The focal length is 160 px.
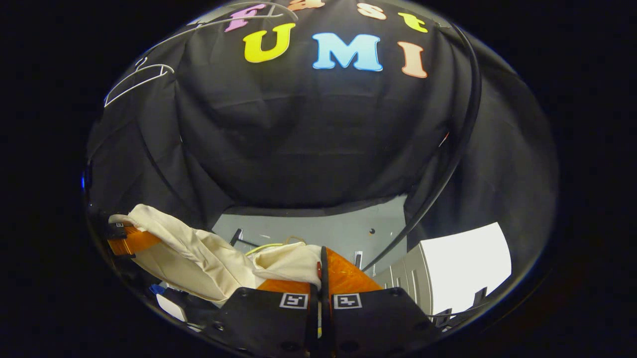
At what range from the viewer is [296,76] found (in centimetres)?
63.9

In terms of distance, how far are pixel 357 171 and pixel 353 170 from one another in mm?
34

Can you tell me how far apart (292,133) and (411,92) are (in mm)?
766

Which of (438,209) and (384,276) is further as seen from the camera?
(438,209)

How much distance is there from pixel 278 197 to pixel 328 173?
0.48m

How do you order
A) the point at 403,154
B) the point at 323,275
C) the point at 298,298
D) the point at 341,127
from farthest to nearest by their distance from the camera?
1. the point at 403,154
2. the point at 341,127
3. the point at 323,275
4. the point at 298,298

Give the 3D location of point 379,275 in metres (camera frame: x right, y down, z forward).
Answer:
(0.313, 0.545, 0.655)

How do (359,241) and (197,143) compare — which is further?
(359,241)

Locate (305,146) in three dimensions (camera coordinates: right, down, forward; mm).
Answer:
(-86, -252, 962)

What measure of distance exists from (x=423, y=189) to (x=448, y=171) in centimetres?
117.6

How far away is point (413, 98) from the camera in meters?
0.68

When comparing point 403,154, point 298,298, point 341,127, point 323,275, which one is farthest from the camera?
point 403,154

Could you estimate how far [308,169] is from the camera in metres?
1.10

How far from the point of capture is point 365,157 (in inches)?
40.74

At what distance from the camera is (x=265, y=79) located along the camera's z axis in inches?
24.85

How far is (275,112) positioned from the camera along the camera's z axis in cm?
78.2

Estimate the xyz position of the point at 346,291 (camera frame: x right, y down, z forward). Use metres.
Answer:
(0.016, 0.074, 0.074)

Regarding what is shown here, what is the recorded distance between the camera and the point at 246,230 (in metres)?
1.25

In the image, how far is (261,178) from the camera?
44.43 inches

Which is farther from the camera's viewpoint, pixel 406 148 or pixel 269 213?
pixel 269 213

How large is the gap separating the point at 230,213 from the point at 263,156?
839 mm

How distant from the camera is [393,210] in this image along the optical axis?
1.36 metres

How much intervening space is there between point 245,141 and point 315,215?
886 millimetres
